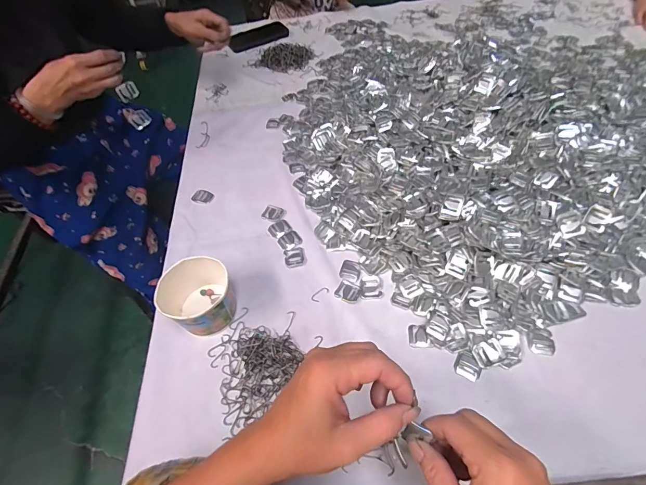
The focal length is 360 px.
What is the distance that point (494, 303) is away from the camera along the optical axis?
0.477m

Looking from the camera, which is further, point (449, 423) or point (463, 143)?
point (463, 143)

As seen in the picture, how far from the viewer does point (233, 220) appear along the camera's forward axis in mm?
616

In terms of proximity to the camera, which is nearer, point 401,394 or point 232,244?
point 401,394

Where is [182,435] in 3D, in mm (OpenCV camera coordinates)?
(-166, 228, 419)

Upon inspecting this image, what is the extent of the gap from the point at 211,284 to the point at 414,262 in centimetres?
30.7

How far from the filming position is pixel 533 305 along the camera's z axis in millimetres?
478

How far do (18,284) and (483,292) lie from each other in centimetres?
189.7

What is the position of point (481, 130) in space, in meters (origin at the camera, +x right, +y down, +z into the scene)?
(0.280, -0.198, 0.628)

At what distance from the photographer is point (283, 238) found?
0.583m

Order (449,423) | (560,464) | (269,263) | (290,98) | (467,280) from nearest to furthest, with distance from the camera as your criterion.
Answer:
1. (449,423)
2. (560,464)
3. (467,280)
4. (269,263)
5. (290,98)

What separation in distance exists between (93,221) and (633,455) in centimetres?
99.5

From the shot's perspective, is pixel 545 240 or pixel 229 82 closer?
pixel 545 240

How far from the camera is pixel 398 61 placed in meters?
0.743

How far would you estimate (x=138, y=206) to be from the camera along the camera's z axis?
0.880 meters

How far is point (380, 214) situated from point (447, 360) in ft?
0.769

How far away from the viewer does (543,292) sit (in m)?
0.486

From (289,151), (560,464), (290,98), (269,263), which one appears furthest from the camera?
(290,98)

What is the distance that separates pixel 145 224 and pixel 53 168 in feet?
0.721

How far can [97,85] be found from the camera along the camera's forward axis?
0.580 metres

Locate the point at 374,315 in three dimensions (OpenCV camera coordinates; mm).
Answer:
(72, 102, 497)

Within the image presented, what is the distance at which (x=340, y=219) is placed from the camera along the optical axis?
0.573 metres

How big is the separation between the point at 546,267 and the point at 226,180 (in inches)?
21.85
